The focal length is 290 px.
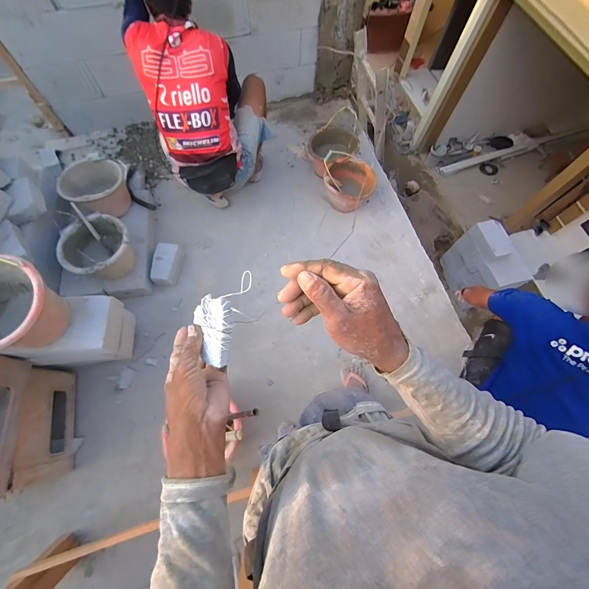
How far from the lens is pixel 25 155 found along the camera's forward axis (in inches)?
74.14

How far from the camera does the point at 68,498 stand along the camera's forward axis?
118.6 centimetres

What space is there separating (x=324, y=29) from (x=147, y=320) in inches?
80.51

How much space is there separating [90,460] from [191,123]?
1.525m

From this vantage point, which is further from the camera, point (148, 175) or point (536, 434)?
point (148, 175)

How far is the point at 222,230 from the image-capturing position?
170.6cm

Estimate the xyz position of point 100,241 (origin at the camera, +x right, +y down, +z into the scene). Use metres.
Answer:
(-0.922, -0.251, 1.391)

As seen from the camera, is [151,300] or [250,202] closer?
[151,300]

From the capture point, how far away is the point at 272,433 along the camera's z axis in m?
1.317

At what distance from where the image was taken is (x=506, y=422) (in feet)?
1.034

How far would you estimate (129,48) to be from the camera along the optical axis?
44.73 inches

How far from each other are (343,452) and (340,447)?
2.0 centimetres

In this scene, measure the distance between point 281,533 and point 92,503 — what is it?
55.61 inches

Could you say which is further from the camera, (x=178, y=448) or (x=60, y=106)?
(x=60, y=106)

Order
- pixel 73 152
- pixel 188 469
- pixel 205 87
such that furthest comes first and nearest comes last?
pixel 73 152, pixel 205 87, pixel 188 469

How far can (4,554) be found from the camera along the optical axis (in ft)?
3.789

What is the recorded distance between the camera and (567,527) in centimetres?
17.6

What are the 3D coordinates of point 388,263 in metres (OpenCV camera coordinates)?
(0.545, -0.183, 1.704)

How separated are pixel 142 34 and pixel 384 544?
1.601 metres

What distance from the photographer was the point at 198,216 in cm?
173.1

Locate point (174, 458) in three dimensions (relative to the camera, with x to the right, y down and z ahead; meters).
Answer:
(-0.126, 0.171, 0.305)

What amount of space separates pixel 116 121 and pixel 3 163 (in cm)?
97.3

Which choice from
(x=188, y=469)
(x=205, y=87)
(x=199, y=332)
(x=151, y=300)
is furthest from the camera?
(x=151, y=300)
